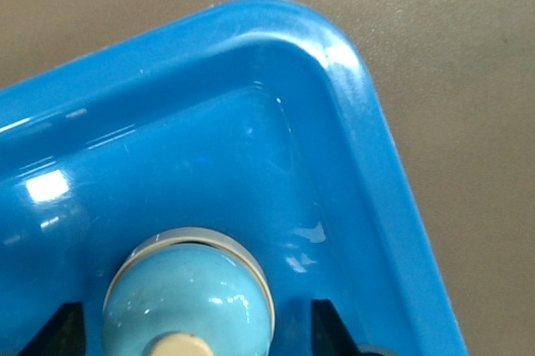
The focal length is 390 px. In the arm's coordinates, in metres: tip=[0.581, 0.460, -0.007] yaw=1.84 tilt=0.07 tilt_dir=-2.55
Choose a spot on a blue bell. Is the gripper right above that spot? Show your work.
Blue bell: at (189, 320)
Going straight down, the gripper lands at: (197, 308)
Offset right in the image ≈ 0.001 m
Offset up in the image ≈ 0.015 m, after correcting for the viewing angle (in raw pixels, the point is below the landing spot)
Image right, in the arm's axes = (cos(yaw), sin(yaw)) = (cos(1.84), sin(1.84)) = (-0.266, 0.964)
Image up, in the arm's axes = (-sin(yaw), cos(yaw)) = (-0.964, -0.266)
Move = offset right × image right + offset up × image up = 0.001 × (-0.266, 0.964) + 0.015 × (-0.964, -0.266) = (-0.015, -0.003) m
Goal = tip + move = (0.581, 0.460) + (-0.015, -0.003) = (0.566, 0.457) m
Distance to move = √((-0.015)² + (-0.003)²) = 0.015 m
Lined up (within 0.02 m)? 0.015 < 0.02, so yes
